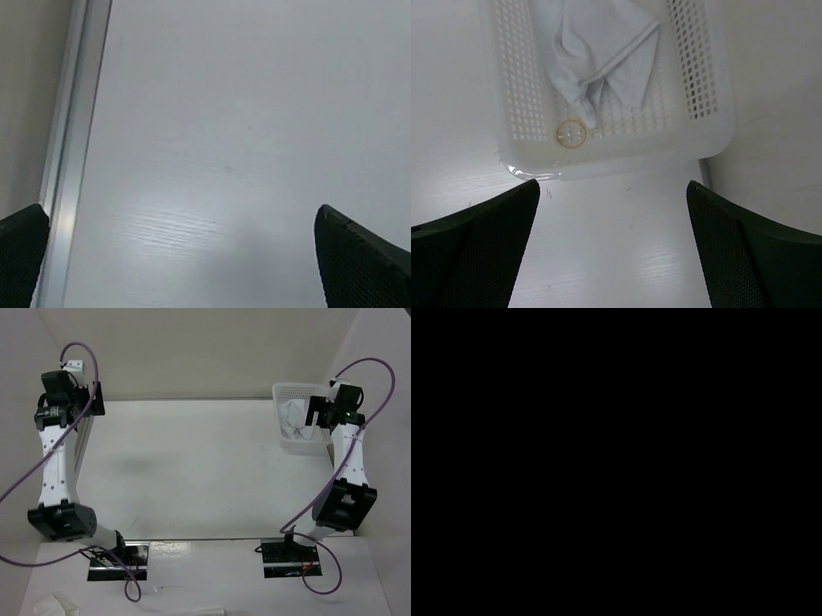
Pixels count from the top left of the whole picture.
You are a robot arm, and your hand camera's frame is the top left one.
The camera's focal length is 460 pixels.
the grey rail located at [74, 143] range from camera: 49.3 cm
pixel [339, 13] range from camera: 49.0 cm
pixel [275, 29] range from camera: 49.3 cm
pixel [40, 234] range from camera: 14.0 cm
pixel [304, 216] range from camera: 45.9 cm
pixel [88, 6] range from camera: 51.8 cm
